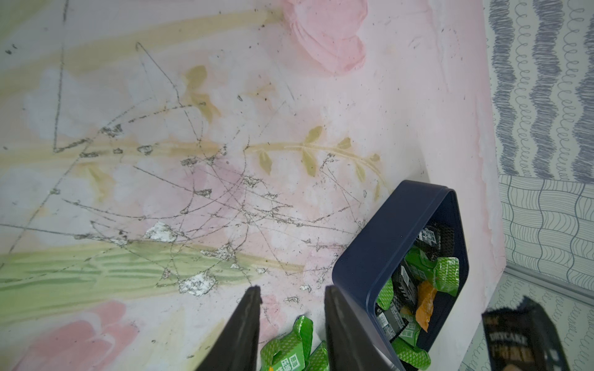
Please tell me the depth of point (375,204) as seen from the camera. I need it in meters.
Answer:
0.283 meters
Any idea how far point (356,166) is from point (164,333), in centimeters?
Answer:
23.9 centimeters
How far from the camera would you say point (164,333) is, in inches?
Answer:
6.5 inches
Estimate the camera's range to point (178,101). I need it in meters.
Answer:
0.149 meters
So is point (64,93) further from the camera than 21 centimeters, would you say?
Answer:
no
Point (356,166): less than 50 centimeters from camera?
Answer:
yes
